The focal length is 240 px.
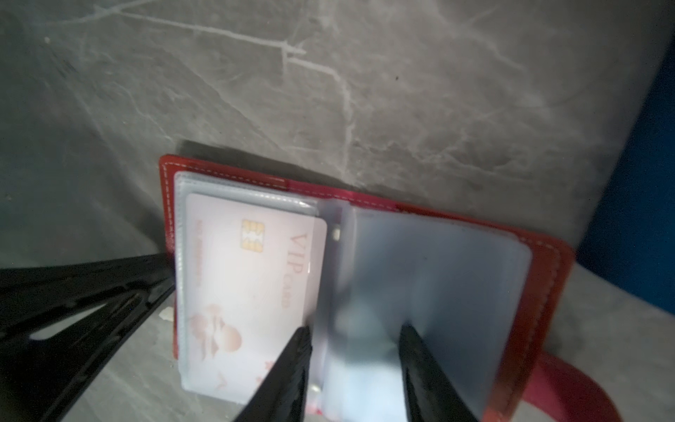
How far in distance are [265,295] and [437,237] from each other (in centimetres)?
7.1

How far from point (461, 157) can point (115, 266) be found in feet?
0.470

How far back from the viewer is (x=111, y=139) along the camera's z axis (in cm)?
11.4

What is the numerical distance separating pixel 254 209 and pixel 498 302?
0.093m

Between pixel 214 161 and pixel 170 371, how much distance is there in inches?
4.82

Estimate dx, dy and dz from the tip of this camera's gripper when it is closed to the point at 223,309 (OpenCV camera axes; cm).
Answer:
(-5.5, -0.7, 0.8)

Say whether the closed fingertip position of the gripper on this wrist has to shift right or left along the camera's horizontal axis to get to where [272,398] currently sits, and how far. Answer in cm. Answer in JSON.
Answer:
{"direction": "left", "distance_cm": 2.0}

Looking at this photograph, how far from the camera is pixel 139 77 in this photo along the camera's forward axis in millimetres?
105

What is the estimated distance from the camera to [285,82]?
9.1cm

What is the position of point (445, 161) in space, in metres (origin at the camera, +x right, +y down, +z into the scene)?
(0.033, -0.014, 0.084)

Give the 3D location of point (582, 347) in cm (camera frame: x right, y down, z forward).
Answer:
(8.3, 4.9, 8.6)

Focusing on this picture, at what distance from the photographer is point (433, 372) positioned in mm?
68

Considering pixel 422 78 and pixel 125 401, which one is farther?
pixel 125 401

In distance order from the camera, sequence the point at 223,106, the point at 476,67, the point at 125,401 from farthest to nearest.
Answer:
the point at 125,401 > the point at 223,106 > the point at 476,67

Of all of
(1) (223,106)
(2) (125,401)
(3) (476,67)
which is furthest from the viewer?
(2) (125,401)

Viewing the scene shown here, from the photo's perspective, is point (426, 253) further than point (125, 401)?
No

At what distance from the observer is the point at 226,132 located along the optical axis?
0.100 meters

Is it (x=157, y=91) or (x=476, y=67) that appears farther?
(x=157, y=91)

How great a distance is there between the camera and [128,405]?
15.2cm

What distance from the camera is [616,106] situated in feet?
0.233

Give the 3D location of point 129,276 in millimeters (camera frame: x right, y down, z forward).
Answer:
(-94, 29, 99)

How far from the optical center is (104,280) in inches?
3.66

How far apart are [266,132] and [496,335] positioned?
11.2 cm

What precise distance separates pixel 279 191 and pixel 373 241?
0.041 metres

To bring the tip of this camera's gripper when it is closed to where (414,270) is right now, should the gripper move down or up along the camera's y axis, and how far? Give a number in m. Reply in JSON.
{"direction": "up", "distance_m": 0.028}

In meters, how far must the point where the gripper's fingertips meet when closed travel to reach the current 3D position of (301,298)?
0.024

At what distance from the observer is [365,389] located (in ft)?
0.310
